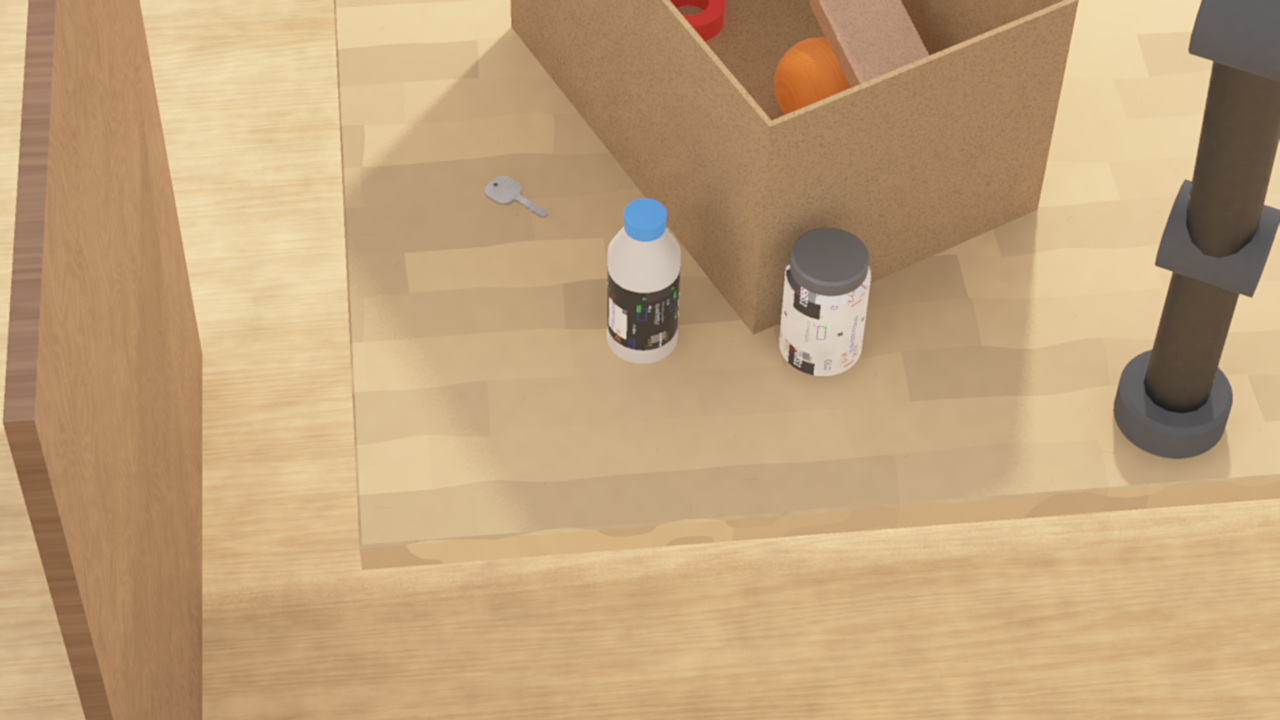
In camera coordinates, point (911, 14) has a depth of 6.8 ft.
Of the two, point (1256, 693) and the bottle at (643, 285), the farther is point (1256, 693).
The distance separating the bottle at (643, 285) and the jar at (825, 302) is roughly 0.4 ft.
The key at (510, 194) is at a depth of 6.7 ft.
The jar at (825, 302) appears at a camera distance of 6.1 ft.
Point (718, 255) lies at roughly 6.4 ft from the camera.
